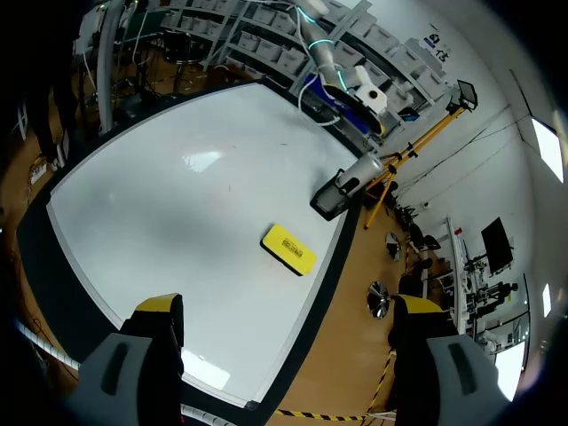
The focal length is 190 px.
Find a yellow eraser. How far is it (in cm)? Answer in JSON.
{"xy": [279, 241], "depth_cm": 34.6}
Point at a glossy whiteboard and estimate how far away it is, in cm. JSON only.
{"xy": [169, 210], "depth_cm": 28.8}
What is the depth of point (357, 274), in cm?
153.9
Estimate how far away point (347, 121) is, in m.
1.705
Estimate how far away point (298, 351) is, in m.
0.286
